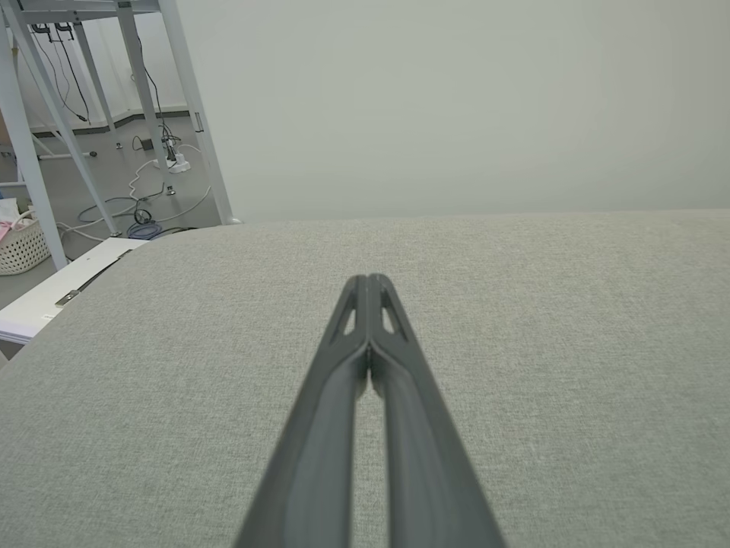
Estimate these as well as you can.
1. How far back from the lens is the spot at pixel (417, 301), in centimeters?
32.6 centimeters.
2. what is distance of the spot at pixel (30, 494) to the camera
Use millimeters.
216 millimeters.
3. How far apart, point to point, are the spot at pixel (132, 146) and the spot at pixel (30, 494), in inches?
98.9 inches.
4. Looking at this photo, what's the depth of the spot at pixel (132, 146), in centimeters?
219.9 centimeters.
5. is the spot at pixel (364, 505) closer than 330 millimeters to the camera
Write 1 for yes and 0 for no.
1
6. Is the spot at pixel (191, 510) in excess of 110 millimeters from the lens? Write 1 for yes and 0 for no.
1
